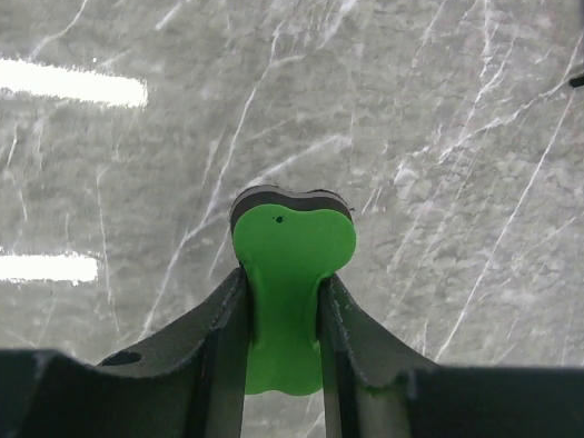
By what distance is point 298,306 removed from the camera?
13.6 centimetres

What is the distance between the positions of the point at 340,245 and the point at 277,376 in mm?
53

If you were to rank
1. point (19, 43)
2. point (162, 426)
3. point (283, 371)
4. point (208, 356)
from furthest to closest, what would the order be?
point (19, 43)
point (283, 371)
point (208, 356)
point (162, 426)

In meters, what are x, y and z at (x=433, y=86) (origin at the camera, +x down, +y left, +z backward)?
(-0.118, -0.126, -0.384)

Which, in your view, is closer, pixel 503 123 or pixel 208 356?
pixel 208 356

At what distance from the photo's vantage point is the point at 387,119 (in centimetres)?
37.4

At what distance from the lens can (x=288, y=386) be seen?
15.0 cm

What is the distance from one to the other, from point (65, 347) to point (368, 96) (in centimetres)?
30.7

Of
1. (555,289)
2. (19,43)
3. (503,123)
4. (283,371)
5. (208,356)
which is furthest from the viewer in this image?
(555,289)

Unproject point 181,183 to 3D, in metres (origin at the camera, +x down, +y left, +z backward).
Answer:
(-0.026, 0.082, -0.328)

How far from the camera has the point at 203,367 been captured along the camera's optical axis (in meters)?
0.076

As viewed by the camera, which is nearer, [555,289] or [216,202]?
[216,202]

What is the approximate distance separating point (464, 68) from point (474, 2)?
0.057 metres

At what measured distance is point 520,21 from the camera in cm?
40.3

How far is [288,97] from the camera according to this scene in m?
0.343

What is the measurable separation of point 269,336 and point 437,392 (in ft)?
0.363

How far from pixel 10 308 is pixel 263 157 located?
209mm

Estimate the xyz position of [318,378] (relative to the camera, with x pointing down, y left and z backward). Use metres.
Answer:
(0.055, -0.009, -0.149)

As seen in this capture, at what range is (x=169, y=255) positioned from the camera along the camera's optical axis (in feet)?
1.096

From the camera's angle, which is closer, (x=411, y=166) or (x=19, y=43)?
(x=19, y=43)

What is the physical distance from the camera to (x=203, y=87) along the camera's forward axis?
0.321 m

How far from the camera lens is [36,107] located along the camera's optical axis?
11.40 inches

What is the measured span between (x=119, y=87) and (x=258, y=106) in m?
0.099
